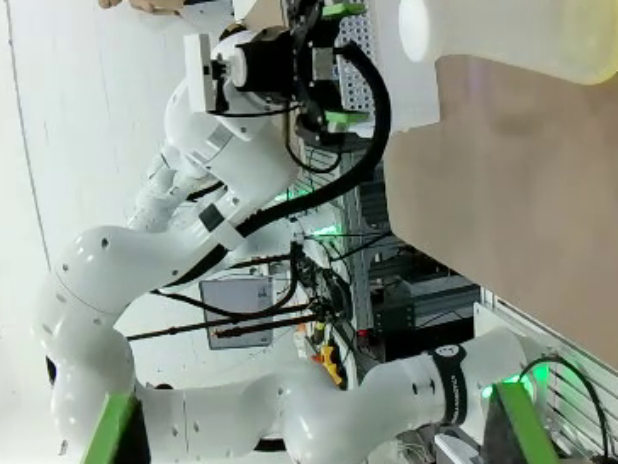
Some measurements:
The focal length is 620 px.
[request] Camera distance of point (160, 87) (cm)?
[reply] about 440.7 cm
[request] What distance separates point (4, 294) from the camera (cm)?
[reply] about 422.3 cm
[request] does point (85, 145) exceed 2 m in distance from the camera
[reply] yes
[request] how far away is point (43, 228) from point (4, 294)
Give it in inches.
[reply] about 23.5 in
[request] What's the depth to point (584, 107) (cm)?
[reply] about 49.0 cm
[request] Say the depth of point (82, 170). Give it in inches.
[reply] about 169.0 in
